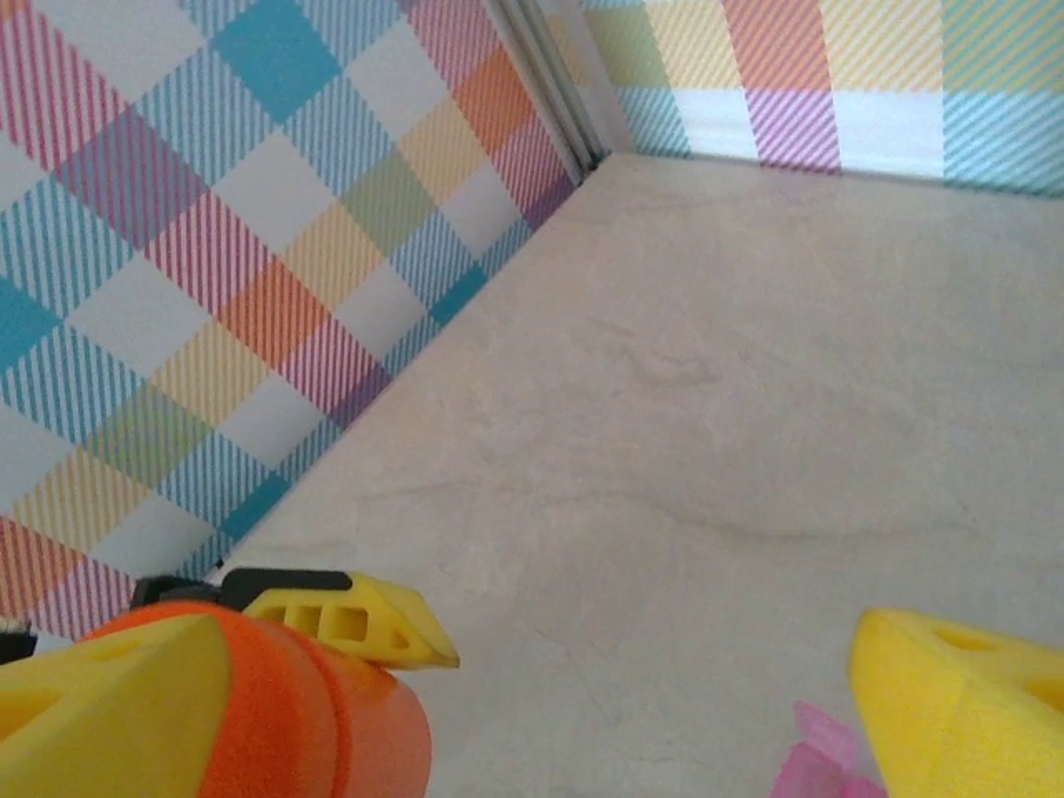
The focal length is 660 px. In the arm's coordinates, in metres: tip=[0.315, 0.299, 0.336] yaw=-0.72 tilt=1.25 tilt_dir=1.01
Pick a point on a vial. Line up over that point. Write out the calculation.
Vial: at (326, 724)
Spot straight below the gripper: below the image
Gap right in the image ≈ -0.045 m
Gap up in the image ≈ -0.001 m
Image right, in the arm's axes = (cos(yaw), sin(yaw)) = (cos(-0.72), sin(-0.72)) = (0.752, -0.659)
Image up, in the arm's axes = (-sin(yaw), cos(yaw)) = (0.659, 0.752)
Move = gap right * image right + gap up * image up = -0.045 * (0.752, -0.659) + (-0.001) * (0.659, 0.752) = (-0.034, 0.029) m
Target = tip + move = (0.315, 0.299) + (-0.034, 0.029) = (0.281, 0.328) m
Length of the move = sqrt((-0.034)^2 + 0.029^2) = 0.045 m
Lined up before the move (within 0.02 m)? 0.045 >= 0.02, so no
